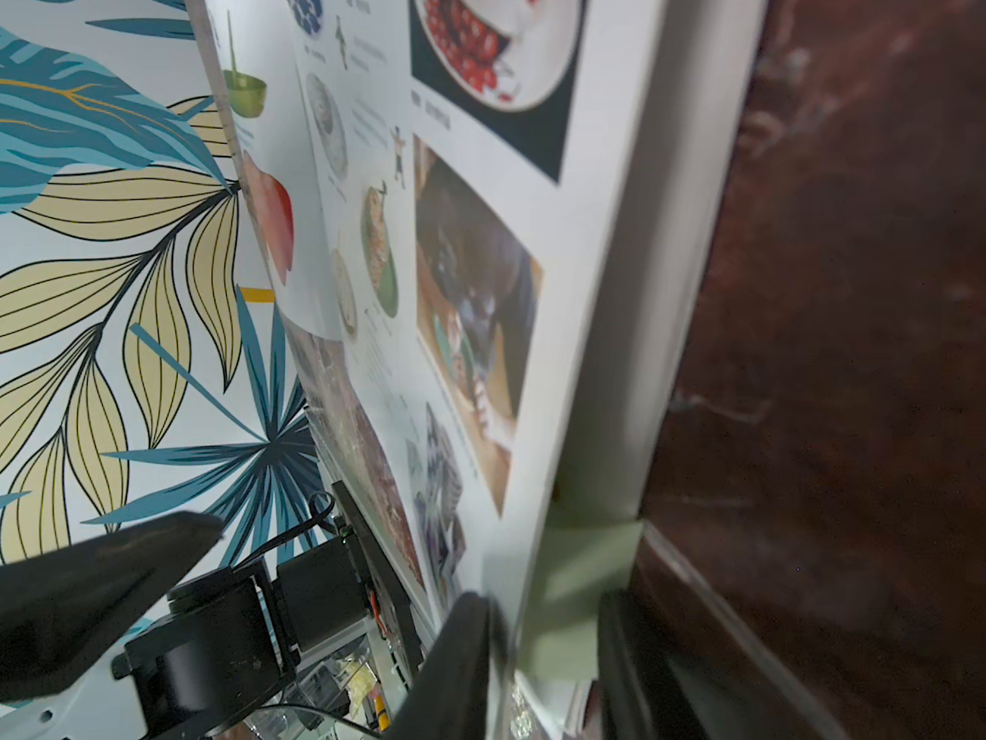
### My fingers need to get to the pale green sticky note. Left or right, up or down, forward or back, by how much each?
7 millimetres to the right; 17 millimetres up; 2 millimetres back

